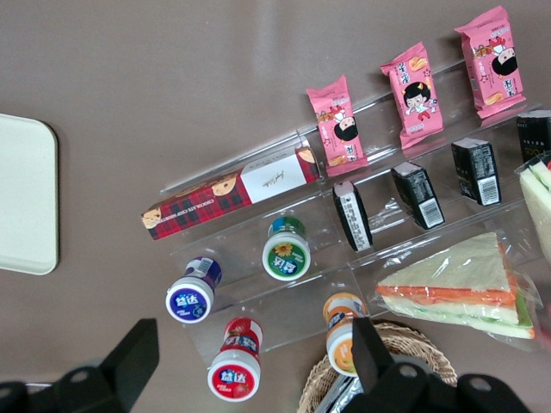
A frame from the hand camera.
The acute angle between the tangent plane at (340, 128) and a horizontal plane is 1°.
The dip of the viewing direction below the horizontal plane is 75°.
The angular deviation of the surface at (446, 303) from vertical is 40°.
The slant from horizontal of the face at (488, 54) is 3°.
